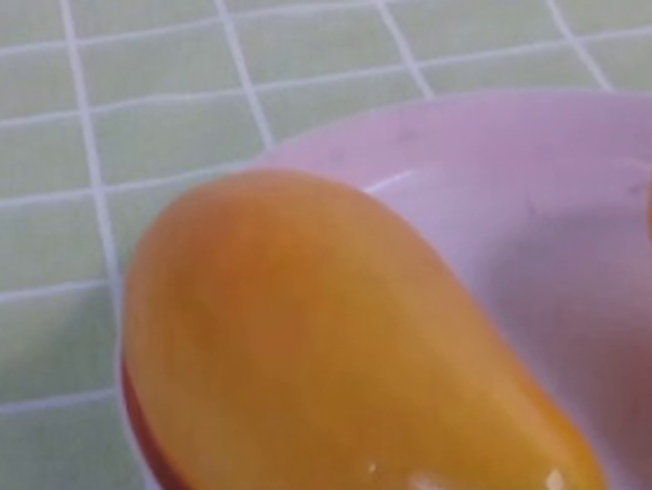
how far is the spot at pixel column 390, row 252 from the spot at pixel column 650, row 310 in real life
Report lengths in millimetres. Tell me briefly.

About 91 mm.

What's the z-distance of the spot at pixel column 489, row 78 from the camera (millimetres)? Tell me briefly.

404 mm.

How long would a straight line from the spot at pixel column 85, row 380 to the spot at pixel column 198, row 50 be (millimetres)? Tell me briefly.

Roughly 142 mm.

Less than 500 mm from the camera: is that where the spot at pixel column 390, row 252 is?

Yes

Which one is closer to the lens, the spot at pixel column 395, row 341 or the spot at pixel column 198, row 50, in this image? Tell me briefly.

That's the spot at pixel column 395, row 341.

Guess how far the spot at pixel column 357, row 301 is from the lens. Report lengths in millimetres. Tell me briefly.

239 mm from the camera.

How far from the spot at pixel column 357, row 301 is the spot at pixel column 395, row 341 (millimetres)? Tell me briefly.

About 11 mm.

